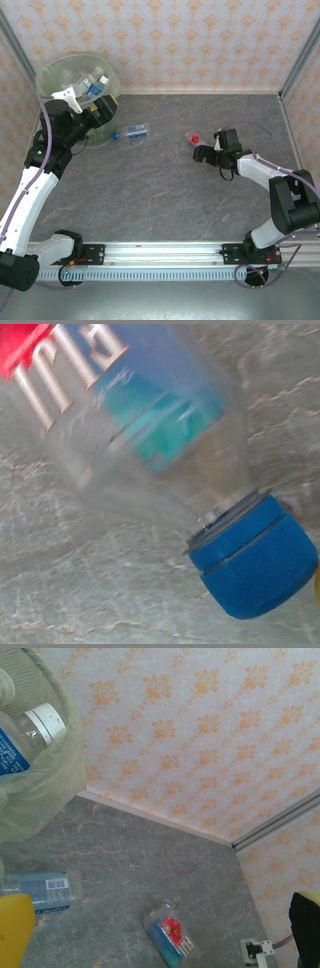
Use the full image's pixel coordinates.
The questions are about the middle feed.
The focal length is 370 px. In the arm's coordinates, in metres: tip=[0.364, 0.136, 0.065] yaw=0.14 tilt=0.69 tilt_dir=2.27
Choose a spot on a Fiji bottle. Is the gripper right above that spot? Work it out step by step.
Fiji bottle: at (109, 397)
Going straight down, the gripper lands at: (193, 539)
Gap right in the image ≈ -0.006 m
Gap up in the image ≈ 0.044 m
Image right, in the arm's axes = (cos(yaw), sin(yaw)) = (cos(0.14), sin(0.14)) = (0.990, 0.140)
Image up, in the arm's axes = (-sin(yaw), cos(yaw)) = (-0.140, 0.990)
Move = gap right × image right + gap up × image up = -0.006 × (0.990, 0.140) + 0.044 × (-0.140, 0.990) = (-0.012, 0.043) m
New position = tip + move = (0.364, 0.136) + (-0.012, 0.043) = (0.352, 0.179) m
Distance to move = √((-0.012)² + 0.043²) = 0.045 m
Lined up (within 0.02 m)? 0.045 ≥ 0.02, so no
